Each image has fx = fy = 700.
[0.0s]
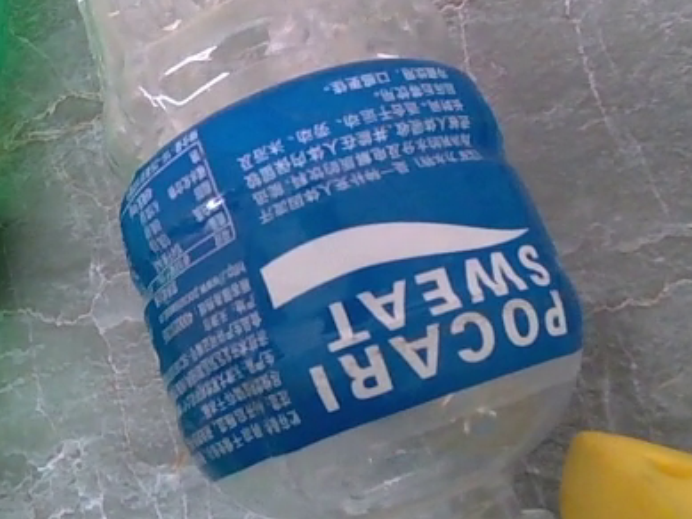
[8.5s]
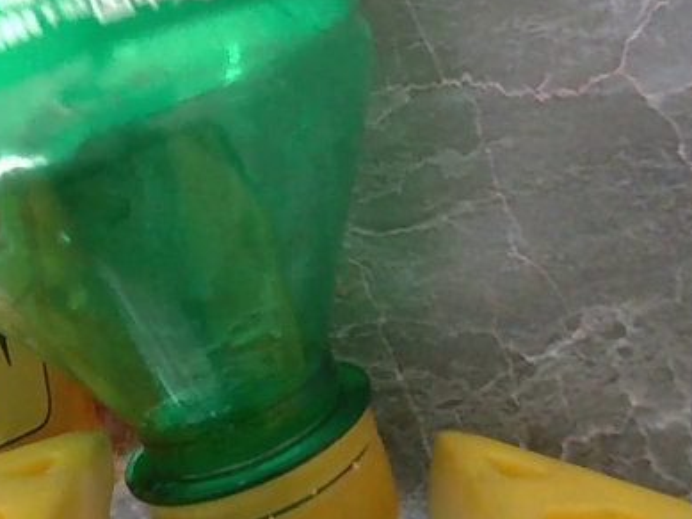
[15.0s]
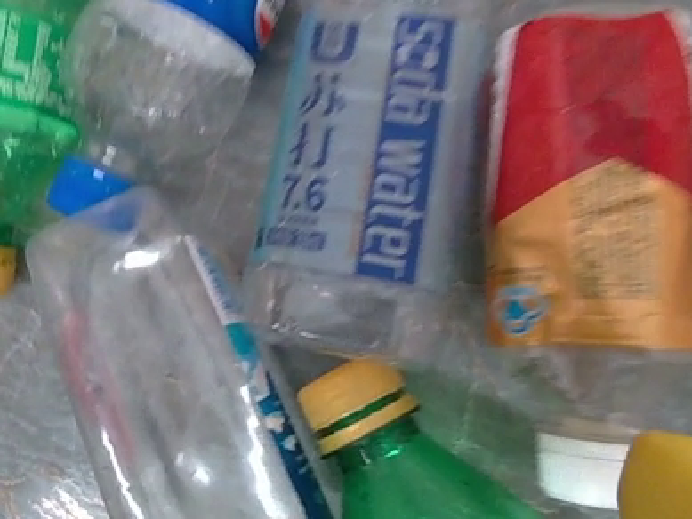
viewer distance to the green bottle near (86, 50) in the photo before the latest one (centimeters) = 6
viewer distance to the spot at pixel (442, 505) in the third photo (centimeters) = 19
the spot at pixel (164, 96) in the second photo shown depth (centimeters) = 6
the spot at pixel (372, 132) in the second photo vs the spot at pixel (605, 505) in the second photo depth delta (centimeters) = 3
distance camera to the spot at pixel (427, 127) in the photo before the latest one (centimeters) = 10
